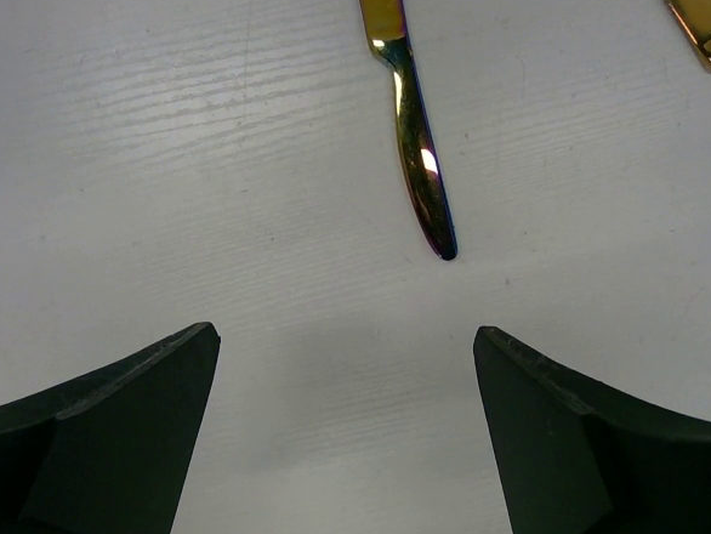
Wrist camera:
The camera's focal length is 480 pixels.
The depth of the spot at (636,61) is 22 cm.
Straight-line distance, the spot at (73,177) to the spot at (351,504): 22 cm.
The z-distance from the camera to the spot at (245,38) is 22 cm.
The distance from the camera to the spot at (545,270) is 23 cm.
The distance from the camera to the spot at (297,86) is 22 cm.
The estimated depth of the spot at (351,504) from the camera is 25 cm.
